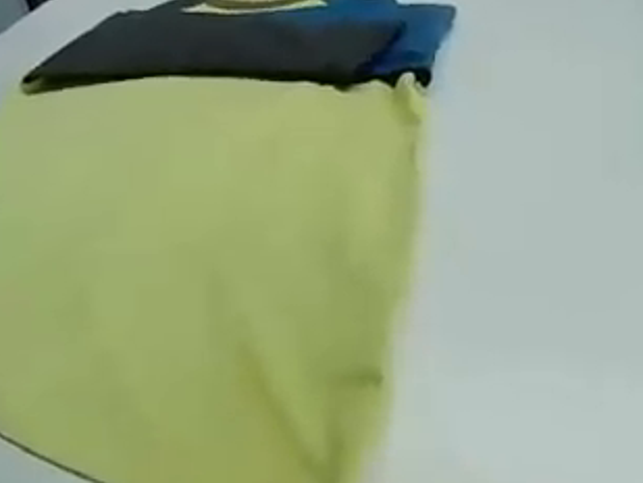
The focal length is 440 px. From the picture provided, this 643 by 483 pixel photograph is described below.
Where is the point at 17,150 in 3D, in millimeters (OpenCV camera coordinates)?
(-218, -74, 258)

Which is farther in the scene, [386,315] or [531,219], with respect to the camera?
[531,219]

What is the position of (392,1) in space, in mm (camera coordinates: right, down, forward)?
(62, -220, 351)

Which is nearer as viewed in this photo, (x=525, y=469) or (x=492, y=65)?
(x=525, y=469)

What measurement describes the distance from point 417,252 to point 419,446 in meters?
0.077

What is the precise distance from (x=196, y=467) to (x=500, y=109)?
241 mm

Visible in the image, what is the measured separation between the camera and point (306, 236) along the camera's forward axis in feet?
0.589

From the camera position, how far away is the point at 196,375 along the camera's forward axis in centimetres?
14.2

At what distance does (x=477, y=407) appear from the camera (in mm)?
129

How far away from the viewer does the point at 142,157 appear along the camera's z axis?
227 millimetres

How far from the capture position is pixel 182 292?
0.166 meters

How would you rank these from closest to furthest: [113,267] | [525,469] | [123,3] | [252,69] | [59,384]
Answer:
1. [525,469]
2. [59,384]
3. [113,267]
4. [252,69]
5. [123,3]

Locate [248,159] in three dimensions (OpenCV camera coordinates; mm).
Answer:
(-36, -42, 216)

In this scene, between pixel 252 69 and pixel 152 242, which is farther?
pixel 252 69

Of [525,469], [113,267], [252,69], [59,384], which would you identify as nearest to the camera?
[525,469]

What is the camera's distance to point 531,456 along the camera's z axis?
0.380 ft

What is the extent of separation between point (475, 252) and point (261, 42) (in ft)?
0.753

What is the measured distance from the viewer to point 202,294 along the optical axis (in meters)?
0.164

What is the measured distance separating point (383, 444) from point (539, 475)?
5.3cm

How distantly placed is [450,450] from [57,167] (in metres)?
0.259

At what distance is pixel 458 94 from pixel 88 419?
25.5 centimetres

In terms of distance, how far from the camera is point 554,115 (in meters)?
0.237

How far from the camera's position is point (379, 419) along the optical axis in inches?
5.07
